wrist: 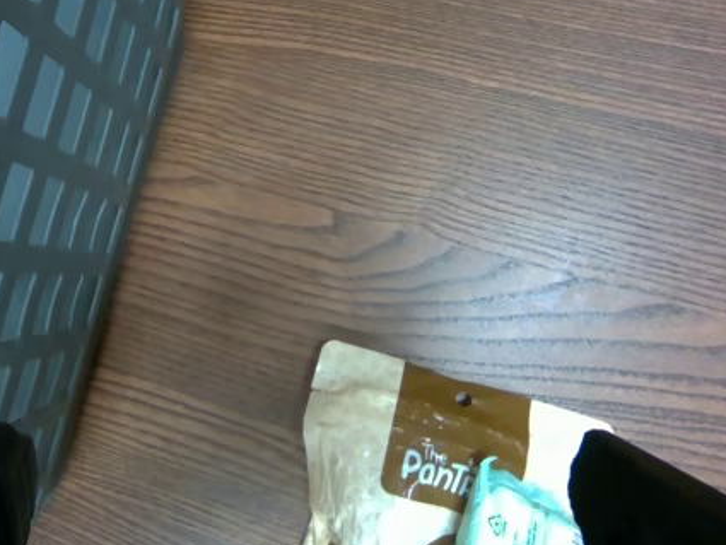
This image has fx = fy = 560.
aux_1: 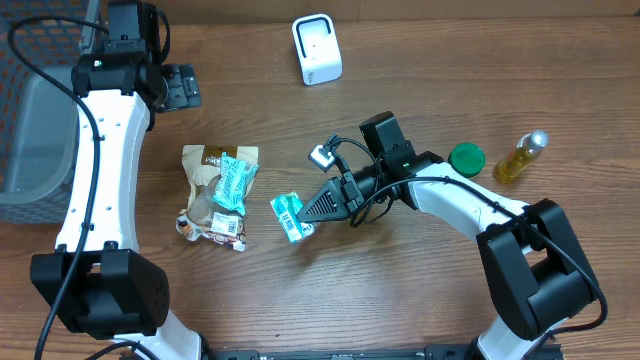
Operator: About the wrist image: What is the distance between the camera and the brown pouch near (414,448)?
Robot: Somewhere near 10.9 inches.
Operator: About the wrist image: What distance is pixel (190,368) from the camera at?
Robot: 12.0 inches, roughly.
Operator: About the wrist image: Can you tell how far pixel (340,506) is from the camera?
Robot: That's 10.9 inches.
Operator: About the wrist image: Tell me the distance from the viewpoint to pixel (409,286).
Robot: I'd say 12.1 inches.
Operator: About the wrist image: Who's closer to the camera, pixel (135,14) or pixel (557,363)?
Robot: Pixel (135,14), by the look of it.
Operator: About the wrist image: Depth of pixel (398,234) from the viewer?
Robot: 12.1 inches, roughly.
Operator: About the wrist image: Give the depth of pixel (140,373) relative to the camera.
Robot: The depth is 12.0 inches.
